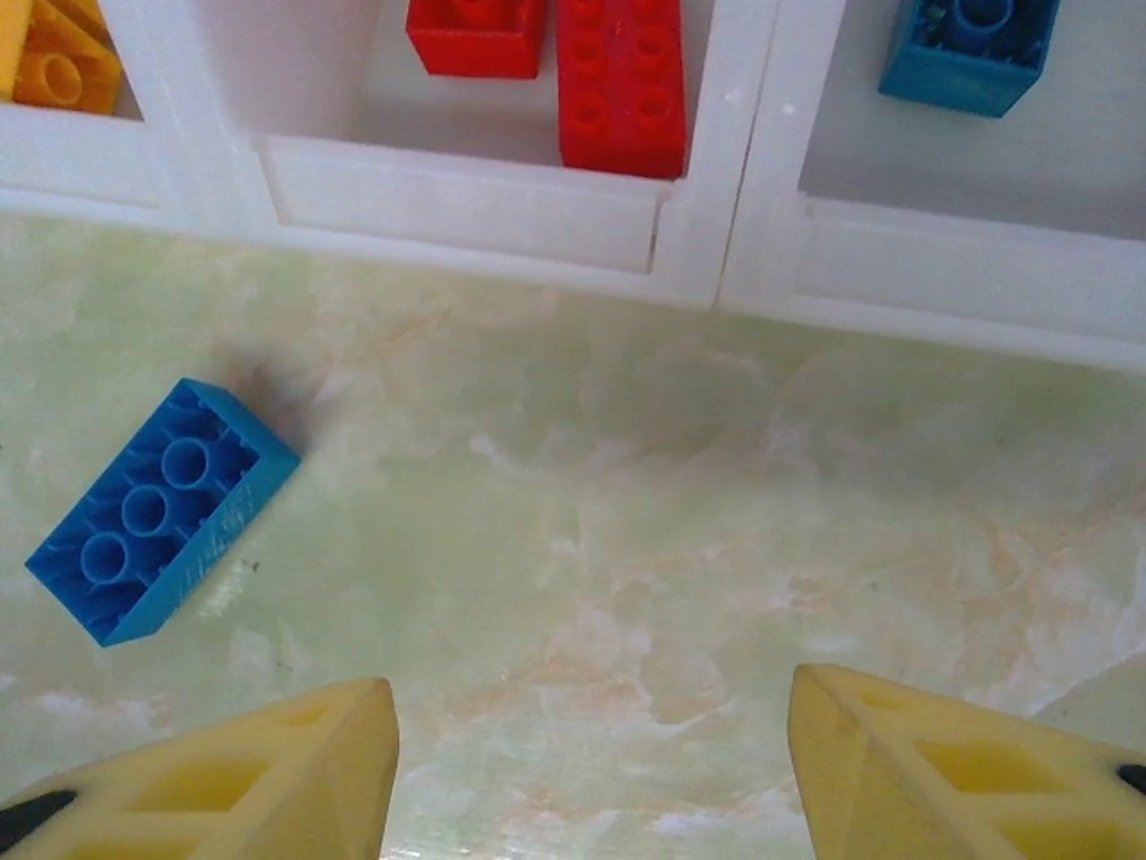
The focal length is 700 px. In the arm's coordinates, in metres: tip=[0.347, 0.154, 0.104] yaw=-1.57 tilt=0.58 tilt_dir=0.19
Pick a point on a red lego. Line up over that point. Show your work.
Red lego: pixel (618, 45)
Spot straight below the gripper: (632, 615)
Offset right in the picture ~ 0.003 m
Offset up in the picture ~ 0.143 m
Picture right, in the arm's axes = (cos(yaw), sin(yaw)) = (cos(-1.57), sin(-1.57)) = (0.001, -1.000)
Picture up, in the arm's axes = (-sin(yaw), cos(yaw)) = (1.000, 0.001)
Move = offset right * picture right + offset up * picture up = 0.003 * (0.001, -1.000) + 0.143 * (1.000, 0.001) = (0.143, -0.003) m
Goal = tip + move = (0.347, 0.154) + (0.143, -0.003) = (0.490, 0.151) m
Distance to move = sqrt(0.143**2 + (-0.003)**2) = 0.143 m
Already lined up (within 0.02 m)? 0.143 >= 0.02, so no
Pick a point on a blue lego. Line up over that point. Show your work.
Blue lego: pixel (205, 464)
Spot straight below the gripper: (632, 615)
Offset right in the picture ~ -0.112 m
Offset up in the picture ~ 0.042 m
Picture right, in the arm's axes = (cos(yaw), sin(yaw)) = (cos(-1.57), sin(-1.57)) = (0.001, -1.000)
Picture up, in the arm's axes = (-sin(yaw), cos(yaw)) = (1.000, 0.001)
Move = offset right * picture right + offset up * picture up = -0.112 * (0.001, -1.000) + 0.042 * (1.000, 0.001) = (0.042, 0.112) m
Goal = tip + move = (0.347, 0.154) + (0.042, 0.112) = (0.389, 0.266) m
Distance to move = sqrt(0.042**2 + 0.112**2) = 0.120 m
Already lined up (within 0.02 m)? 0.120 >= 0.02, so no
